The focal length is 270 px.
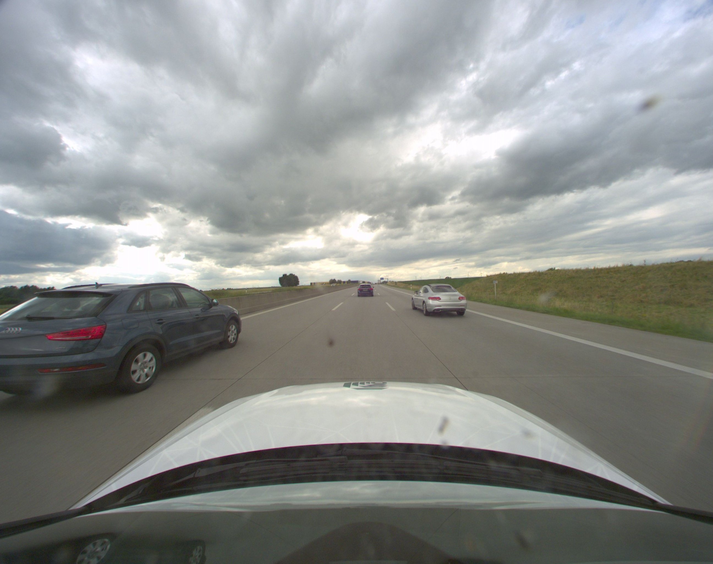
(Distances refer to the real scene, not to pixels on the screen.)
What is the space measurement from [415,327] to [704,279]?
103 feet

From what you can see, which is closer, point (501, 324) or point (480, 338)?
point (480, 338)

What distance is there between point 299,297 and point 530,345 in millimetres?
21520

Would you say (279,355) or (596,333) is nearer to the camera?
(279,355)

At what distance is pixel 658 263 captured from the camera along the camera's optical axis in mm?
29090

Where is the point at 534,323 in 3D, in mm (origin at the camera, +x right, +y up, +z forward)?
(6112, -1490, 9418)

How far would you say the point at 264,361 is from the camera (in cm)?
527

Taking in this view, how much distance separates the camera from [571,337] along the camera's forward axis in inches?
276

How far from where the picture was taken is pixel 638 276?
2944 cm

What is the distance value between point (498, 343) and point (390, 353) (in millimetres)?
2752

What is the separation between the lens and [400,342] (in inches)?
262

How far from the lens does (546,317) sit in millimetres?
10771

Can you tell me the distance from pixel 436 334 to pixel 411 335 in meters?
0.76

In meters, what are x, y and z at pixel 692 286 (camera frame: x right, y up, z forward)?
(28.39, -0.51, 22.86)

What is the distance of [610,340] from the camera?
662 centimetres

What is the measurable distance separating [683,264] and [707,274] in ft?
13.9

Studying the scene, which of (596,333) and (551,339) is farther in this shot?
(596,333)

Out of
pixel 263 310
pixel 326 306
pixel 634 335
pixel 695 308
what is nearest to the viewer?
pixel 634 335

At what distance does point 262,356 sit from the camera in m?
5.60

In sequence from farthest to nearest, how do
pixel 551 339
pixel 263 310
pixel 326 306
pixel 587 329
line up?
pixel 326 306, pixel 263 310, pixel 587 329, pixel 551 339

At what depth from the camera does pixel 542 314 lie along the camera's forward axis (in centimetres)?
1193

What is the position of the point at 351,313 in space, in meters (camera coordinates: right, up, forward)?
(-0.52, -1.65, 13.66)

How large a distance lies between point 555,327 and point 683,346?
267cm
